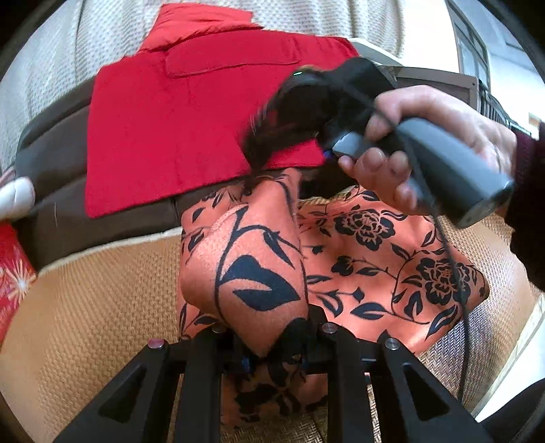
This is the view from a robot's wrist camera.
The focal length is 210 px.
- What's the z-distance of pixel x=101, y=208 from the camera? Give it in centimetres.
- Somewhere near 36.1 centimetres.
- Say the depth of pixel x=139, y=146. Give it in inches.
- That's 14.8 inches.
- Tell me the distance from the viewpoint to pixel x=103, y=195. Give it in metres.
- Somewhere near 0.361 metres.
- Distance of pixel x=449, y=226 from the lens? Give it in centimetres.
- The camera is 28.4 centimetres from pixel x=449, y=226.
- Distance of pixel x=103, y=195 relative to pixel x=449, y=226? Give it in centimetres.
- That's roughly 72.3 centimetres.
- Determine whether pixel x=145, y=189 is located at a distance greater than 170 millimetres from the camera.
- Yes
